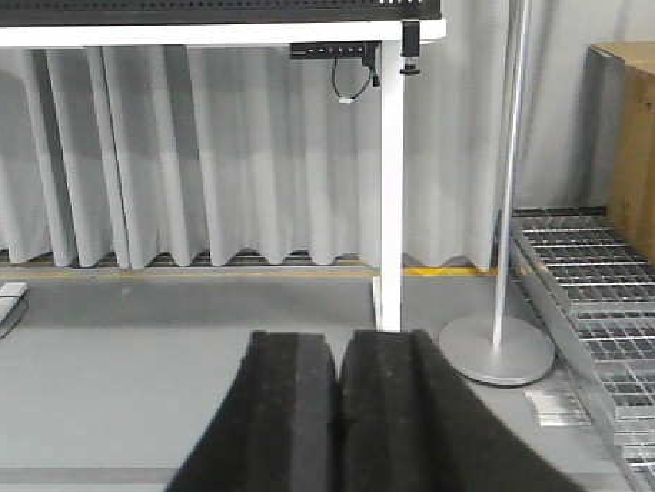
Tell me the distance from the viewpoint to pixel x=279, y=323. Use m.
1.85
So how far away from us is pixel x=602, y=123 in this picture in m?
2.07
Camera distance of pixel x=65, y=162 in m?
1.98
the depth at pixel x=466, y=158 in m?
1.99
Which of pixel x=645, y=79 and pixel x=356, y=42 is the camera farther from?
pixel x=645, y=79
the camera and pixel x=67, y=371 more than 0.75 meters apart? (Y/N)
Y
